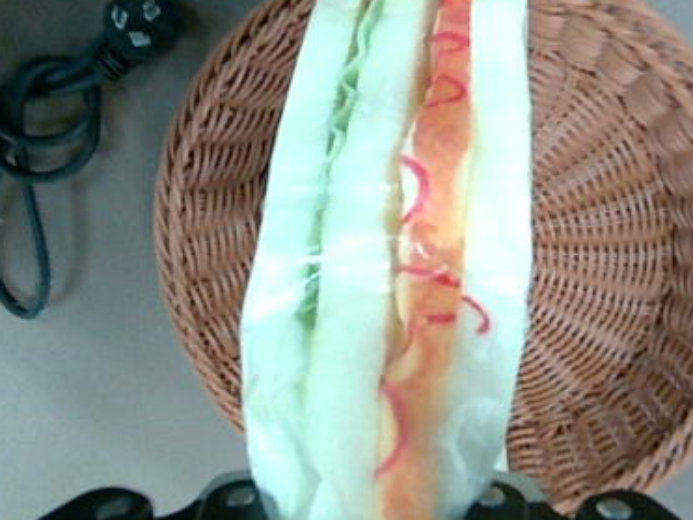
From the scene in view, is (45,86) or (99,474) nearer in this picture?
(45,86)

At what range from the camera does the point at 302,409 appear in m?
0.11

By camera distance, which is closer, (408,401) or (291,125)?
(408,401)

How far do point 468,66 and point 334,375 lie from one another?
0.199ft

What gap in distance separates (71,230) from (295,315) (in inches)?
14.67

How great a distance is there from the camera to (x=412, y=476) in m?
0.11

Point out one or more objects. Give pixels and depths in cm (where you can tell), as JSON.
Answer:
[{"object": "sandwich", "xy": [395, 308], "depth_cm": 11.5}, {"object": "basket", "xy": [643, 215], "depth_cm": 34.2}, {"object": "black cable", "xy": [56, 103]}]

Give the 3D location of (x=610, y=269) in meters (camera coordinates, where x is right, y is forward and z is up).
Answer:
(0.134, 0.355, -0.005)

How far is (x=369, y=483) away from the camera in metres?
0.11

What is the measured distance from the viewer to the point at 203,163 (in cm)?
36.9

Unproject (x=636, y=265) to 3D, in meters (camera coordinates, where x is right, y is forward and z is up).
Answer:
(0.147, 0.353, -0.003)

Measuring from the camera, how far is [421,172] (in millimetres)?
122

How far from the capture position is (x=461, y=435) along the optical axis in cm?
11.1

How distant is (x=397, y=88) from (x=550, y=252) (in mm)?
251

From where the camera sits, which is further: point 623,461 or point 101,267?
point 101,267

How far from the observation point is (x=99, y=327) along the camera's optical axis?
1.564 feet

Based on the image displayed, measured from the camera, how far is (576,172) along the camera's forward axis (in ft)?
1.13

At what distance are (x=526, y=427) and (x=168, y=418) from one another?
0.755ft
